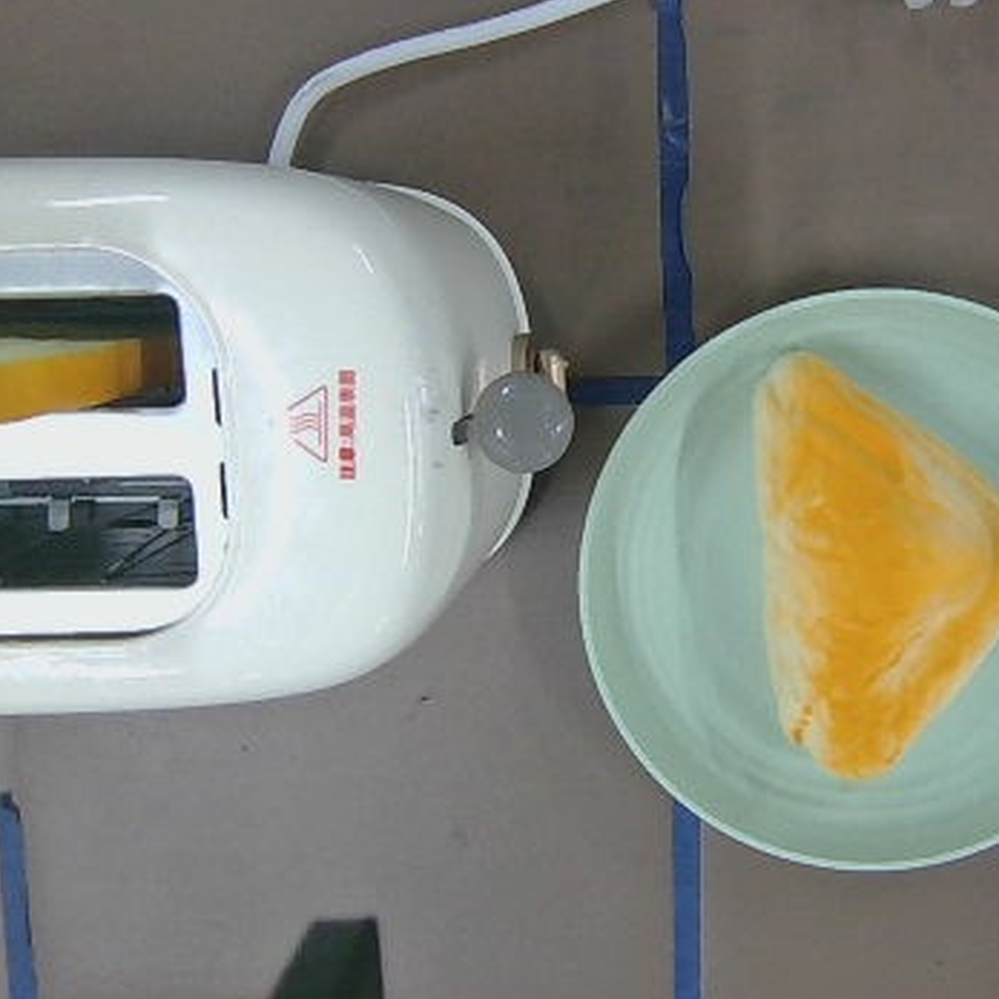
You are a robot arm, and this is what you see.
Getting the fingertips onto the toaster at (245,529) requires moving 11.3 centimeters left, 2.8 centimeters up and 15.0 centimeters forward.
